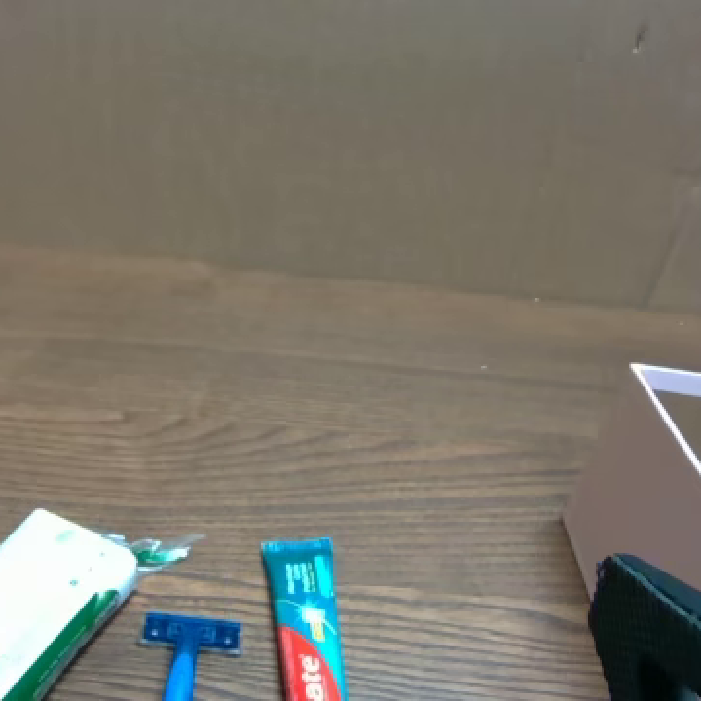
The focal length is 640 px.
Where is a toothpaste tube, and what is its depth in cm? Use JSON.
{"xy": [296, 561], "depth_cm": 29.9}
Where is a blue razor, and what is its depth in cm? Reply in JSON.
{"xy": [193, 633], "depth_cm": 26.0}
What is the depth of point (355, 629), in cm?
28.1
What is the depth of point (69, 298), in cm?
52.2
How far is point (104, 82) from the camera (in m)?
0.527
